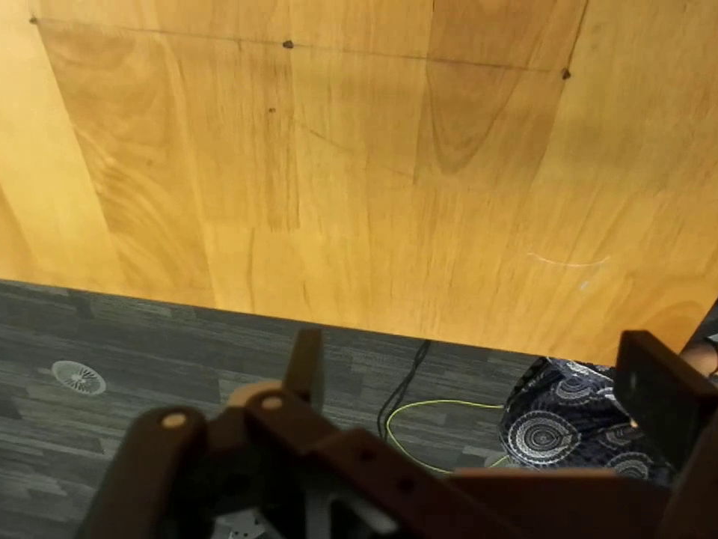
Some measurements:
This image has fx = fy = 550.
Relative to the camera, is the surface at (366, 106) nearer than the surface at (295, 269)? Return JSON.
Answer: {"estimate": true}
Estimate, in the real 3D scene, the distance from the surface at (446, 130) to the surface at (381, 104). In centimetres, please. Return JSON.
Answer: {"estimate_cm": 4.2}
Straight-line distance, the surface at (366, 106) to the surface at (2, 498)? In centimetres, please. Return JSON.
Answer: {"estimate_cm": 342.3}
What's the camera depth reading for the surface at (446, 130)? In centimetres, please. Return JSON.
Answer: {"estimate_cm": 32.8}
